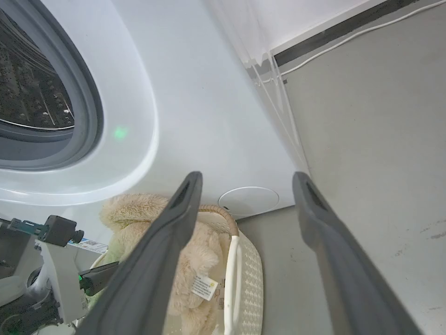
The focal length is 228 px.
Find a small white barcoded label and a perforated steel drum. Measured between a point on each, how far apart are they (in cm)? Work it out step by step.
Small white barcoded label: at (204, 285), depth: about 36.0 cm
Perforated steel drum: at (4, 69), depth: about 42.4 cm
Difference in the image plane: about 55.3 cm
Depth difference = 42.4 - 36.0 = 6.4 cm
Straight-line distance = sqrt(difference in the image plane^2 + depth difference^2) = sqrt(55.3^2 + 6.4^2) = 55.7 cm
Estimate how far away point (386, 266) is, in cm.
35.1
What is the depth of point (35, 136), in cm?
39.1
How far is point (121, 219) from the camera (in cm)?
38.4
